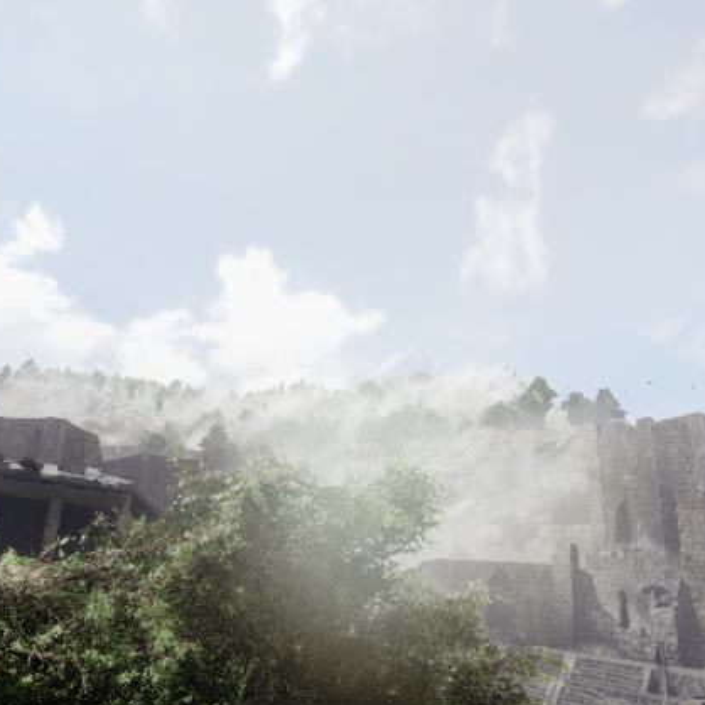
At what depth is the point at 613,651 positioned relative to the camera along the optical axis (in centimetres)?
3094

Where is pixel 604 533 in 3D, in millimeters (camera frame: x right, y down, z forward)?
(24100, 17766, 52107)

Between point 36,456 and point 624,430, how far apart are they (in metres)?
51.5

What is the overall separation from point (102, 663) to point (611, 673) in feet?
105

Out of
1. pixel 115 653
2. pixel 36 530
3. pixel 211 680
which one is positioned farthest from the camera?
pixel 36 530

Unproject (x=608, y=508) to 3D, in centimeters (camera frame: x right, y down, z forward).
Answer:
(2476, 1555, 5303)

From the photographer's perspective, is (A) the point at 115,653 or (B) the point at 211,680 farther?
(B) the point at 211,680

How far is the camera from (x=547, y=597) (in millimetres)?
35070

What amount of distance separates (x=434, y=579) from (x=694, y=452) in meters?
27.2

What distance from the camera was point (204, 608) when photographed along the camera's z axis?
5.26 meters

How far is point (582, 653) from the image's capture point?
31274 millimetres

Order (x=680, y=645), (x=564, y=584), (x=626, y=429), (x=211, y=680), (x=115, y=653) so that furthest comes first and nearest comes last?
(x=626, y=429) → (x=564, y=584) → (x=680, y=645) → (x=211, y=680) → (x=115, y=653)

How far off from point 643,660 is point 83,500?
31.4 m

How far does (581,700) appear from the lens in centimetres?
2639

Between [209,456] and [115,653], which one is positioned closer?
[115,653]

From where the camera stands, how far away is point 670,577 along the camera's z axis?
44472 millimetres

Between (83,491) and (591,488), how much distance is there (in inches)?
1958

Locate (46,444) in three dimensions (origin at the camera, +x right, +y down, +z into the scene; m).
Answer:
(-18.42, 5.64, 31.09)

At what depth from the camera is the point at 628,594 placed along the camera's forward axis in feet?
151

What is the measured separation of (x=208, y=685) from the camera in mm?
5462

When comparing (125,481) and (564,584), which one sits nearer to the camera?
(125,481)

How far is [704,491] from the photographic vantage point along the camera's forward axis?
40.2m

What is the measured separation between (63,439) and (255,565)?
1251 inches
